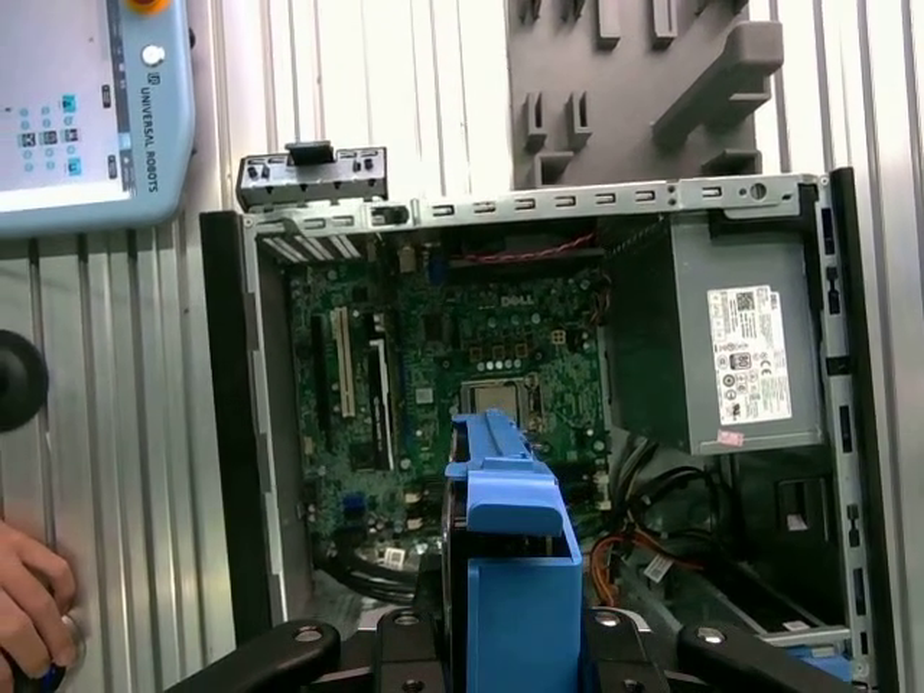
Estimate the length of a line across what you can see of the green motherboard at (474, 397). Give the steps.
Real span ≈ 24.3 cm
Edges: (299, 402), (602, 395)
Span in the image = sqrt((602 - 299)^2 + (402 - 395)^2) = 303 px
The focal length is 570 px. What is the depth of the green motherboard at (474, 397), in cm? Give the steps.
Distance = focal length * real span / span in the image = 570 * 24.3 / 303 = 45.7 cm
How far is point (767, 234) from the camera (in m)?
0.33
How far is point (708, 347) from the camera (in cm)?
32.5
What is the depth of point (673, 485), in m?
0.47
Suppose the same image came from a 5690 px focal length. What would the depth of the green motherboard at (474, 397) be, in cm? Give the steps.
Distance = focal length * real span / span in the image = 5690 * 24.3 / 303 = 456.3 cm
